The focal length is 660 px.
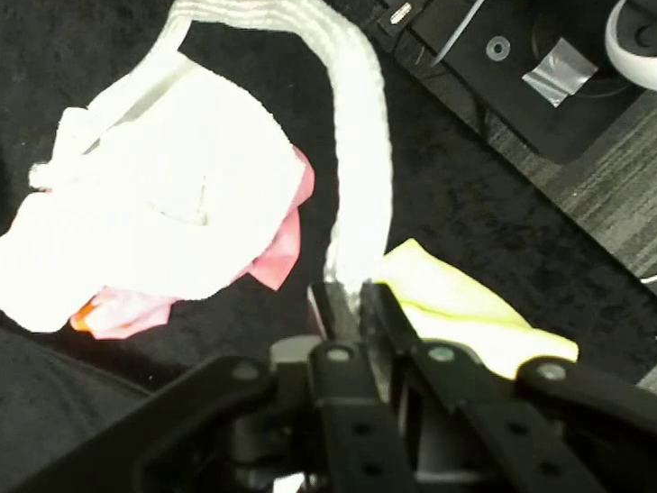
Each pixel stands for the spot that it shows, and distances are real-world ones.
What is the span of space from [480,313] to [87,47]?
36.7 centimetres

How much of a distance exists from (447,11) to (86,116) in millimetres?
306

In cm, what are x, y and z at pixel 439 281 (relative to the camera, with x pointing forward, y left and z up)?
(51.6, -8.1, -2.6)

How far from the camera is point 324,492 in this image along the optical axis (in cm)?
8.8

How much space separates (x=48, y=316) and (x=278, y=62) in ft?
0.844

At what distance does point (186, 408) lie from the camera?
0.107 m

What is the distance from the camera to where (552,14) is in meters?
0.569

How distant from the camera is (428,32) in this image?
56.1 centimetres

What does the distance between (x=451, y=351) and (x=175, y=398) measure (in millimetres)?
55

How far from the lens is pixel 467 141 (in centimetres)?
53.6

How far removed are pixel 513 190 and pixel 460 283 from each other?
0.087m

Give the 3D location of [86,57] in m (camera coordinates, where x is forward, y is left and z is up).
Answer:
(0.495, 0.189, 0.149)

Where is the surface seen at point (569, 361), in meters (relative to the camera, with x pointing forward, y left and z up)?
(0.129, -0.043, -0.021)

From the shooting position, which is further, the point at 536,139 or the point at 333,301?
the point at 536,139

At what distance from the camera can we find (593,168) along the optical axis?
1517 millimetres

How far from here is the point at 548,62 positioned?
58.0 centimetres

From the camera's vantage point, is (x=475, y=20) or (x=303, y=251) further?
(x=475, y=20)

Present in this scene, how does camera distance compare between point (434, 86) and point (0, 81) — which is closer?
point (0, 81)

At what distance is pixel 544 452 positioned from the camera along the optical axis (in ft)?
0.320

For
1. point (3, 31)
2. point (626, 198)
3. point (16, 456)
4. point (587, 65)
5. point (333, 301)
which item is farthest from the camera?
point (626, 198)

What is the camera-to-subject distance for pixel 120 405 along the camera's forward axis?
0.534m

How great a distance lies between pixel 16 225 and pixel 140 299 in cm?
9.5

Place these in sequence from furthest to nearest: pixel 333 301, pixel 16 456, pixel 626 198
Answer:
pixel 626 198 → pixel 16 456 → pixel 333 301
